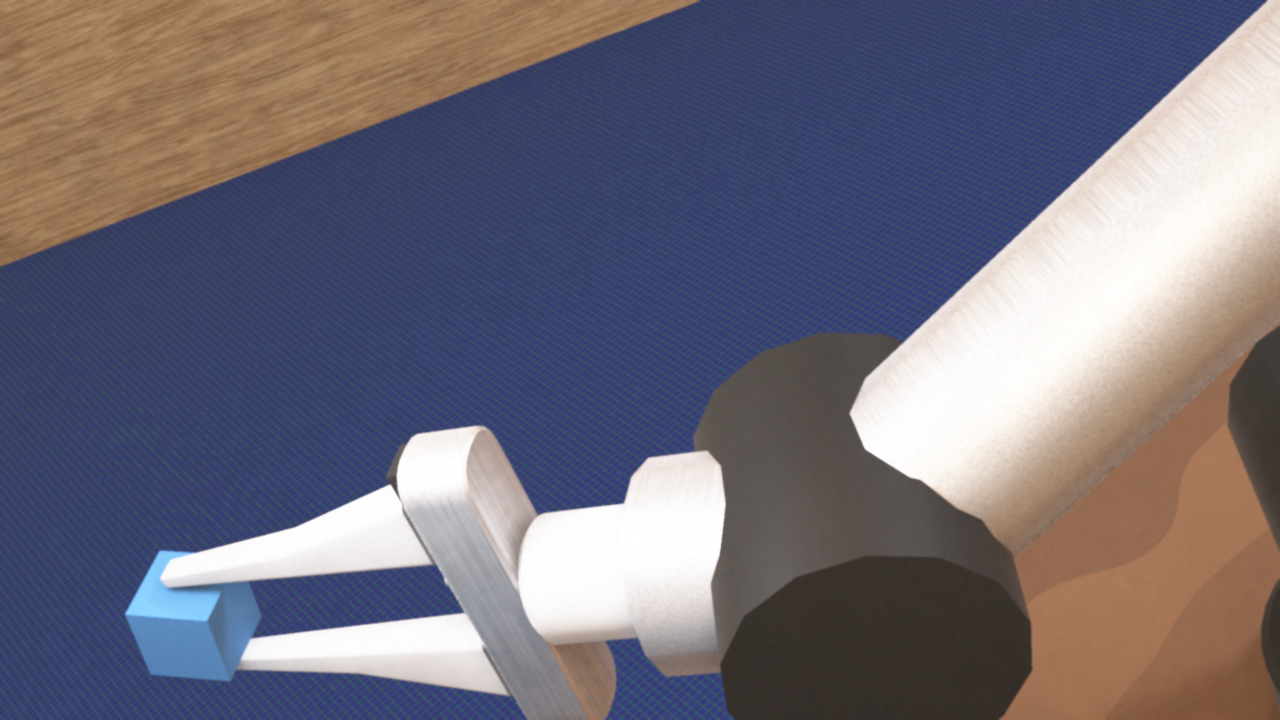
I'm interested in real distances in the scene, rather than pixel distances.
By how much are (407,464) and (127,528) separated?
187.5cm

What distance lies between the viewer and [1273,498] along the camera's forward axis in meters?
0.820

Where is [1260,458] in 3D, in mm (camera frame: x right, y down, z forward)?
(242, 38, 831)

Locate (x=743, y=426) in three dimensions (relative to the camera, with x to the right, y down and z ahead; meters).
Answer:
(0.035, 0.023, 0.725)

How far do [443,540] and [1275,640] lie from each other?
0.373 m

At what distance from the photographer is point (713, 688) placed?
2.003 m

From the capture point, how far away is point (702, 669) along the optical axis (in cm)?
73.4

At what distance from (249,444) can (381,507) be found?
1.843 metres

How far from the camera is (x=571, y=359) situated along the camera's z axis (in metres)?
2.453

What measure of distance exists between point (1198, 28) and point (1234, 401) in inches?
67.25

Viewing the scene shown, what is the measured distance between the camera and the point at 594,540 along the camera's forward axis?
745 millimetres

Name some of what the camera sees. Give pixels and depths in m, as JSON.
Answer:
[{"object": "cube", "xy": [192, 624], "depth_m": 0.812}]

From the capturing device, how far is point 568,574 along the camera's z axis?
0.745 m

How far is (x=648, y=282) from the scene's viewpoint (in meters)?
2.506

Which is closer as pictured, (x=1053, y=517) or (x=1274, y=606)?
(x=1053, y=517)

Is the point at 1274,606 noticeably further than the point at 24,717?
No

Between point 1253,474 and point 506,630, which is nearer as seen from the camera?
point 506,630

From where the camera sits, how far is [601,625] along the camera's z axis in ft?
2.455
